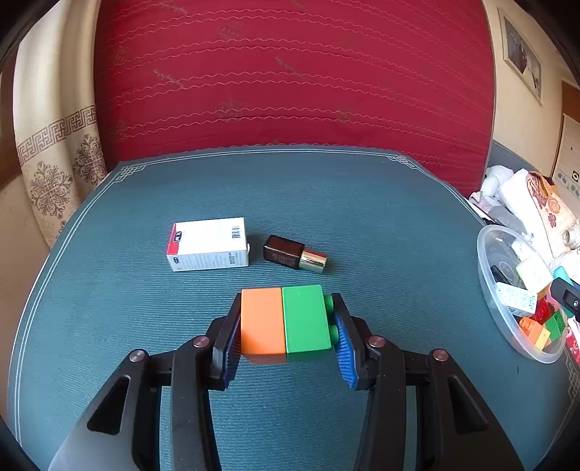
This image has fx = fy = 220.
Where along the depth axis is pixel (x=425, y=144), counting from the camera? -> 0.632 m
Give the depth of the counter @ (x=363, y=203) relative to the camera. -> 0.306 m
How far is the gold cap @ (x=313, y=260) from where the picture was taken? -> 0.195 m
